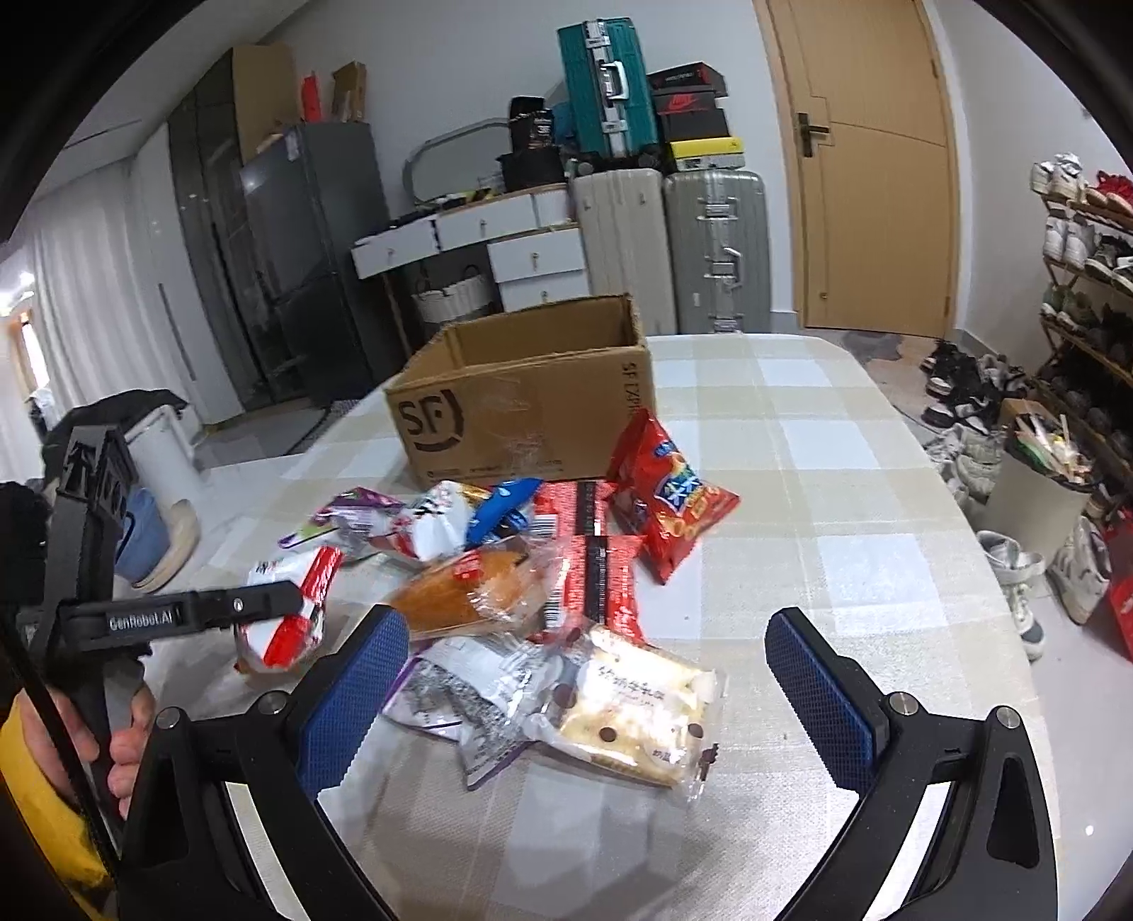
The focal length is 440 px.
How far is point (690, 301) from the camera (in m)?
1.633
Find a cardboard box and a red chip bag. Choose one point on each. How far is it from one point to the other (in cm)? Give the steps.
Cardboard box: at (537, 391), depth ≈ 33.8 cm
Red chip bag: at (663, 500), depth ≈ 28.9 cm
Gap across the image ≈ 12.4 cm
Depth gap = 33.8 - 28.9 = 4.9 cm
Distance = sqrt(gap across the image^2 + depth gap^2) = sqrt(12.4^2 + 4.9^2) = 13.3 cm
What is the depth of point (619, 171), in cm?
134.7
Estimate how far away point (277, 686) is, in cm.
23.4
